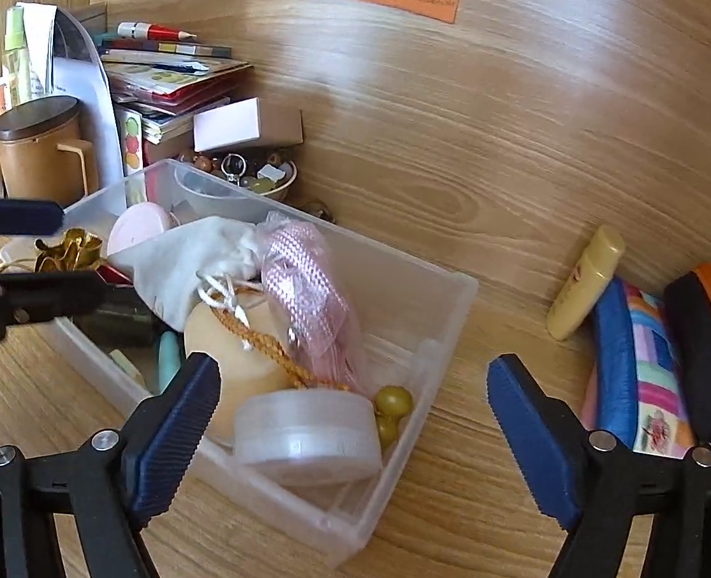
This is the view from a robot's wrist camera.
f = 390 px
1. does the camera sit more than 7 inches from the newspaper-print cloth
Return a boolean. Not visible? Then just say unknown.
unknown
2. Of the round lidded tub and pixel (189, 342), which is a longer way from the camera? Not visible? Then just say unknown.
Pixel (189, 342)
